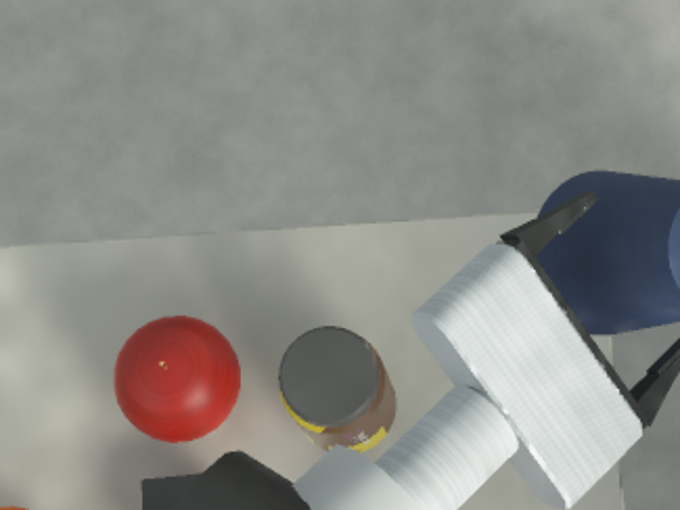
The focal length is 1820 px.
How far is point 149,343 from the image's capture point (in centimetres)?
111.8

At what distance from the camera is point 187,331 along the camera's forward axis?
112.2 centimetres

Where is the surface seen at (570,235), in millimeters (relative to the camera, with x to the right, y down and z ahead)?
(115, -10, 911)

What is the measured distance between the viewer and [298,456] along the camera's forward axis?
1.160 meters

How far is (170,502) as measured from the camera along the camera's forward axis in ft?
3.675

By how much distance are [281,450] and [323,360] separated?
11.6 centimetres

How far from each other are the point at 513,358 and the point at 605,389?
0.053 m

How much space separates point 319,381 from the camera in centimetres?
106.5

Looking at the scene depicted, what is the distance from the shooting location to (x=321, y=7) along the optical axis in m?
1.902

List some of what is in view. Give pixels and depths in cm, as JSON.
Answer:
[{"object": "cup", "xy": [655, 251], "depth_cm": 85.5}, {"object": "jar", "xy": [337, 389], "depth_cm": 106.3}]

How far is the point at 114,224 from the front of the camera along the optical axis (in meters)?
1.865

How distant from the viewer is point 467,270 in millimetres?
861

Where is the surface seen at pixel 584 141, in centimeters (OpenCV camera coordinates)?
(24.7, -11.5, 183.1)
